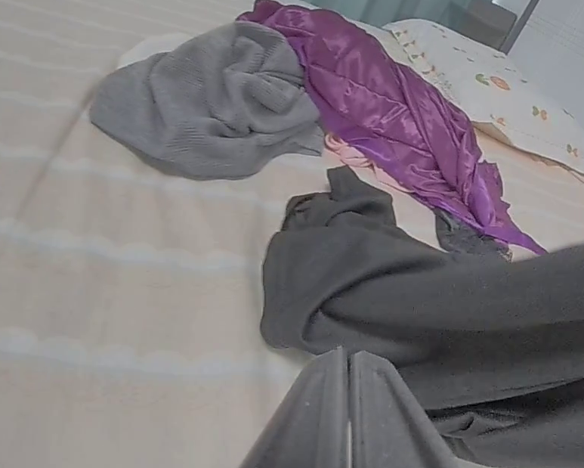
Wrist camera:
Depth comparison of the spot at pixel column 10, row 219 and the spot at pixel column 387, row 210: the farther is the spot at pixel column 387, row 210.
Seen from the camera, the spot at pixel column 539, row 100 lies at a depth of 71 cm.
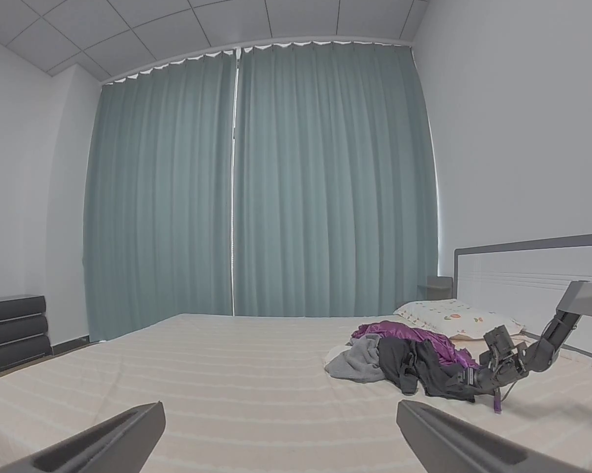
Seen from the camera, the spot at pixel column 151, row 83 lies at a depth of 230 cm.
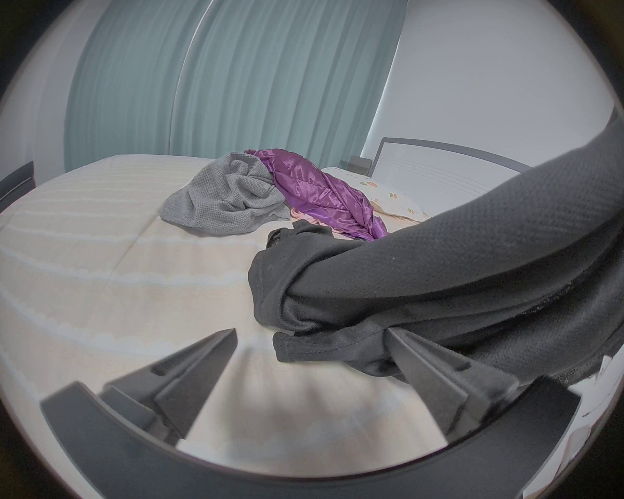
Seen from the camera, the spot at pixel column 331, row 403 lies at a depth of 10 cm.
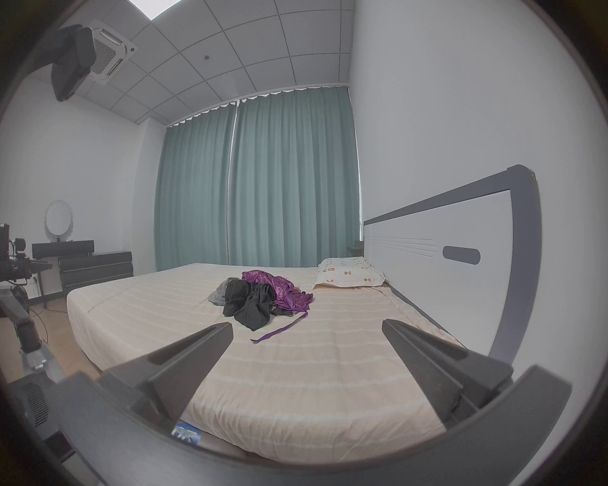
Seen from the camera, the spot at pixel column 257, row 358 lies at a depth of 37 cm.
